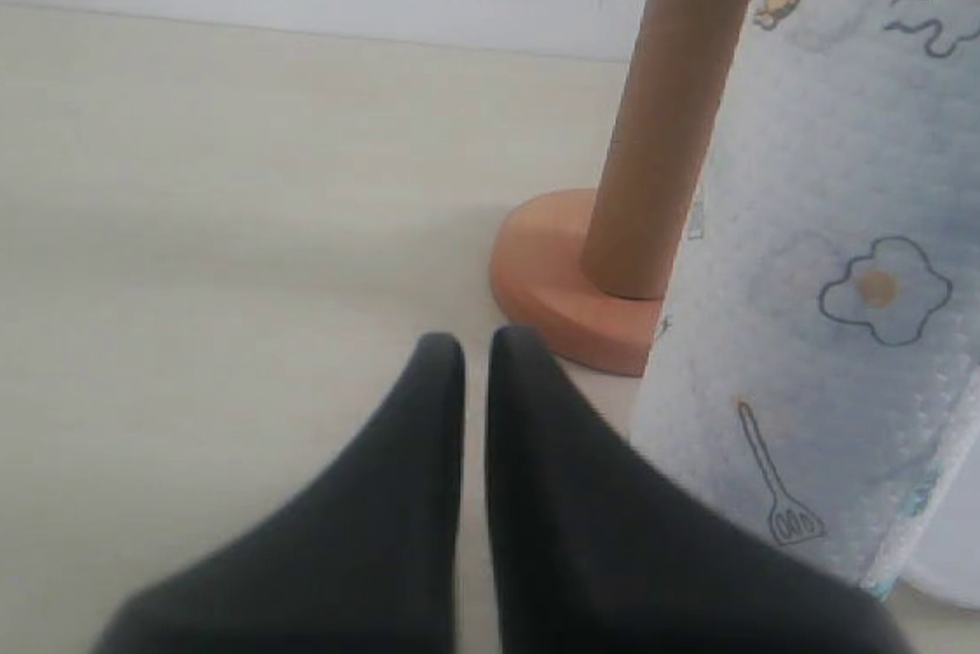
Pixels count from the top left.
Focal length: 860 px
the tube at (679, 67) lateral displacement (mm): 81 right
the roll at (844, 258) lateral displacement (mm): 73 right
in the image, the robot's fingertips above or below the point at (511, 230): below
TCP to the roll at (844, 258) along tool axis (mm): 58
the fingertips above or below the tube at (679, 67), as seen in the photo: below
